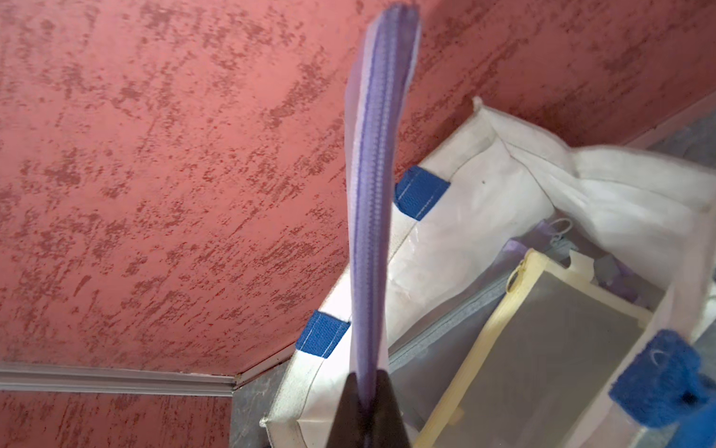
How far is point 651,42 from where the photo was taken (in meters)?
0.270

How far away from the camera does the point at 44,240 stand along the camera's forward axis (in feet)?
1.120

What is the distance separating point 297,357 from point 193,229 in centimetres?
18.7

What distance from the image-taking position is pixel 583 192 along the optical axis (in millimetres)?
208

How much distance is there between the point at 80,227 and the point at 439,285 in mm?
373

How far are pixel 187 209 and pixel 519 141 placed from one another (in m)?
0.317

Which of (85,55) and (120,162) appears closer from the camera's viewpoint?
(85,55)

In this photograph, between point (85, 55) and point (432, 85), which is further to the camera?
point (432, 85)

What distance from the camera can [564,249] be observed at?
11.51 inches

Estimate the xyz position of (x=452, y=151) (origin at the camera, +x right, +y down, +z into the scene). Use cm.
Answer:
(7.2, -5.2, 24.0)

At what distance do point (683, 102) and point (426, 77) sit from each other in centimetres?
29.1

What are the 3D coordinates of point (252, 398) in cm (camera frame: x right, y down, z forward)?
(-23.6, 36.2, 72.8)

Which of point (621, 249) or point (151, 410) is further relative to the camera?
point (151, 410)

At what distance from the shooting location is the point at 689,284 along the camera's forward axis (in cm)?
13.5

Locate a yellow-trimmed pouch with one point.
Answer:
(536,341)

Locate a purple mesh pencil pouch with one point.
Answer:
[373, 227]

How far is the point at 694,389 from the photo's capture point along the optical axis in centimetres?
12.3

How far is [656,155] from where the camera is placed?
14.6 centimetres

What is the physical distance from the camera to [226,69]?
23.0 centimetres
